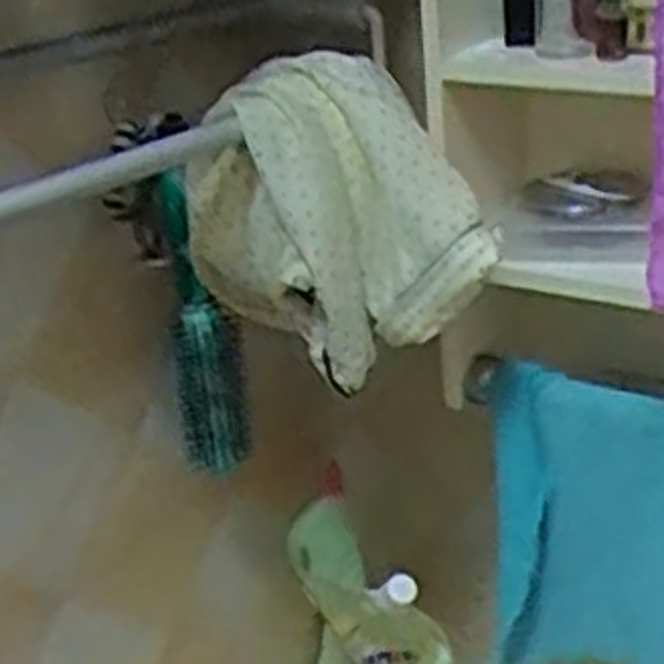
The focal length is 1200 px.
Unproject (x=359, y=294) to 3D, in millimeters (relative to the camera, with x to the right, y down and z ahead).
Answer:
(14, -19, 616)

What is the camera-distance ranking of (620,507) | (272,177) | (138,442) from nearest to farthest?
(272,177), (620,507), (138,442)

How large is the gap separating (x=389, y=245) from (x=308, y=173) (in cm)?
5.5

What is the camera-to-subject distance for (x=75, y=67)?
0.617m

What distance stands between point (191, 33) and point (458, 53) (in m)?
0.153

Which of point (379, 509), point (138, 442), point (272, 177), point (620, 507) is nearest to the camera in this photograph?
point (272, 177)

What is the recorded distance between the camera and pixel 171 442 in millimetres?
761

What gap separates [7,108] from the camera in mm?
620

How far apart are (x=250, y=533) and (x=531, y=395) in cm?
25.5

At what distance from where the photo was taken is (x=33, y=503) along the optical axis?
70.1 centimetres

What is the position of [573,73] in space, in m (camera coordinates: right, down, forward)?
(0.125, -0.133, 0.615)

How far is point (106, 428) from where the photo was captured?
0.725 meters

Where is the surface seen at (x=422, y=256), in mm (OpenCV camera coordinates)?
(44, -37, 586)

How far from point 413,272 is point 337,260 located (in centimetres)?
3.9

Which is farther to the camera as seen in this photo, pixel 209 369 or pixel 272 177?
pixel 209 369

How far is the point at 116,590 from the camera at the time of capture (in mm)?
767

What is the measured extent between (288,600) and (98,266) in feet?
1.132

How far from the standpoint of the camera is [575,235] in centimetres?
64.1

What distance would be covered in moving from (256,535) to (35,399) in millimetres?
230

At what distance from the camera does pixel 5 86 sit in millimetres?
592

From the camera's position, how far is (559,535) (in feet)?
2.275

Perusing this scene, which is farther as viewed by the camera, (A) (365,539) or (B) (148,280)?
(A) (365,539)

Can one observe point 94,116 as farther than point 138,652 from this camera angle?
No
